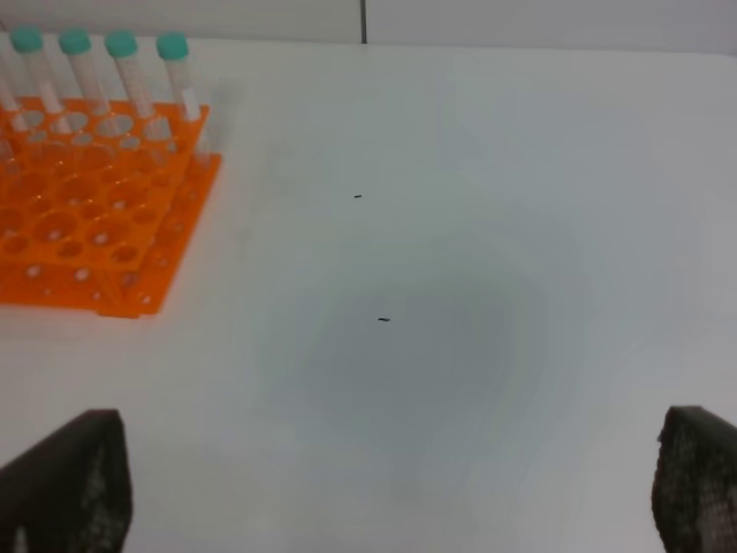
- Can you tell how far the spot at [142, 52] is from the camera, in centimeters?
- Approximately 69.7cm.
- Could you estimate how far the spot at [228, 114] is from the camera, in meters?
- Looks like 0.625m.
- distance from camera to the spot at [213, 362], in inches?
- It's 17.9in away.
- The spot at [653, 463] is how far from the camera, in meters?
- Maybe 0.400m.
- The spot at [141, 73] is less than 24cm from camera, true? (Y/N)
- N
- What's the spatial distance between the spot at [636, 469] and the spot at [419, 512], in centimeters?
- I get 12.5cm.
